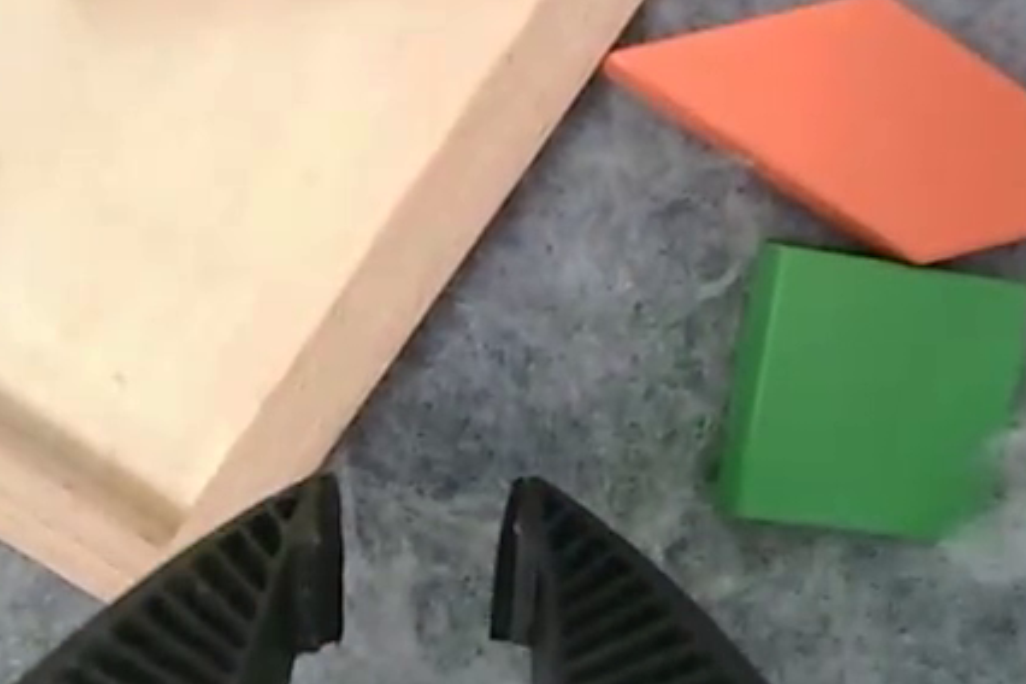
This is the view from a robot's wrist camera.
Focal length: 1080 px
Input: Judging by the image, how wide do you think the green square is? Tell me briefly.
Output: Best guess: 3.6 cm.
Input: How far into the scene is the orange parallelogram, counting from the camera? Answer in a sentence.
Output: The orange parallelogram sits about 13.6 cm away.
